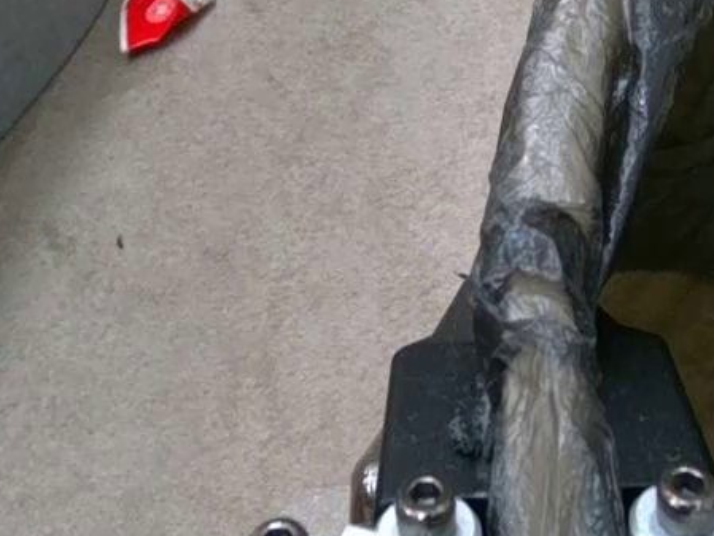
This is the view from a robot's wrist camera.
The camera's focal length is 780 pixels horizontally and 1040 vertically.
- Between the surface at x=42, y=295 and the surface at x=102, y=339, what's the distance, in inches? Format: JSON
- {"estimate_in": 3.2}
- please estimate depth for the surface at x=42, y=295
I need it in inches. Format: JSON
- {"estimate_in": 27.1}
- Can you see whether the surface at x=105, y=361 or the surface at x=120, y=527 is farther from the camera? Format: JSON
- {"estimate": "surface at x=105, y=361"}
